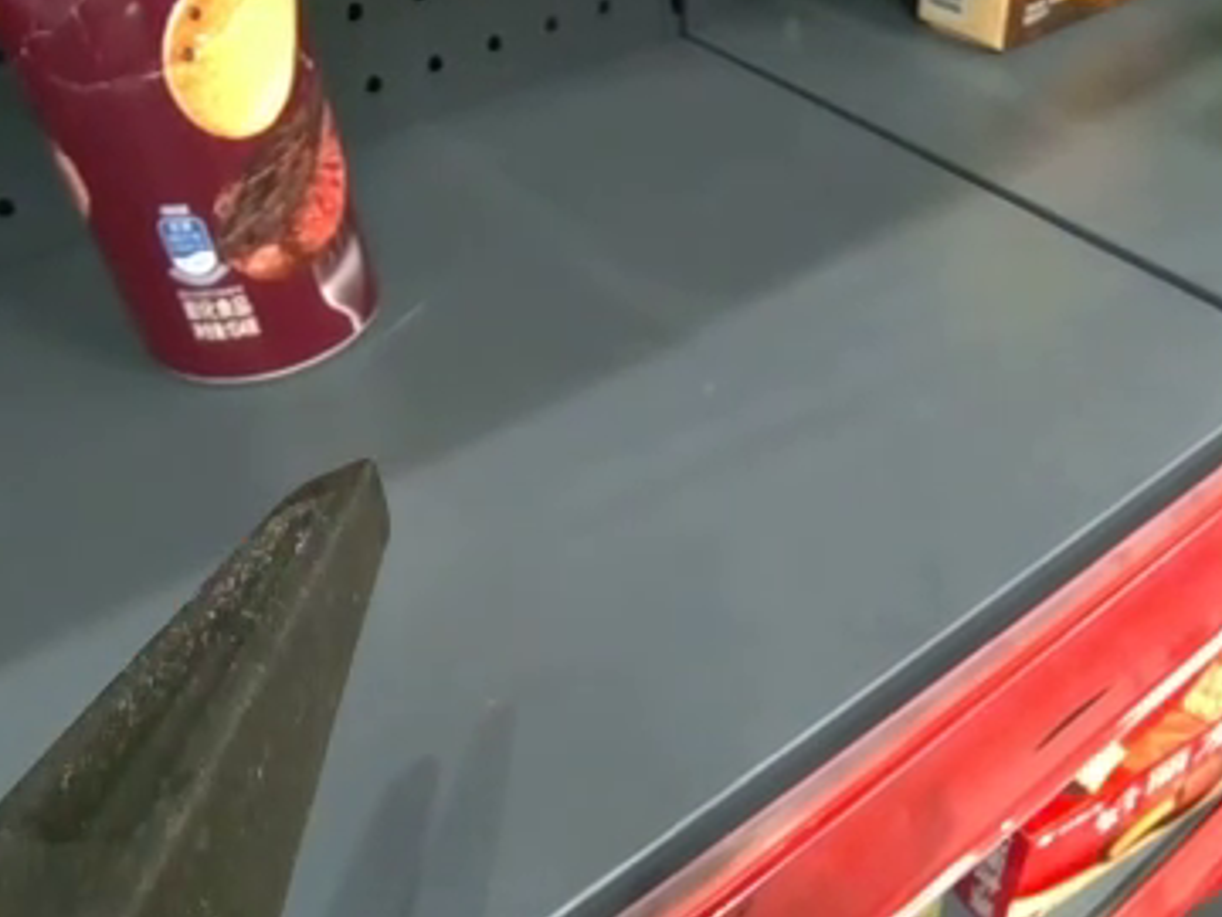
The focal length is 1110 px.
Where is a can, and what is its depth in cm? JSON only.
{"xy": [144, 25], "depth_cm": 24.4}
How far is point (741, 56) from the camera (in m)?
0.441
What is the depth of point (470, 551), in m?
0.276
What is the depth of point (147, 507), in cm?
28.6
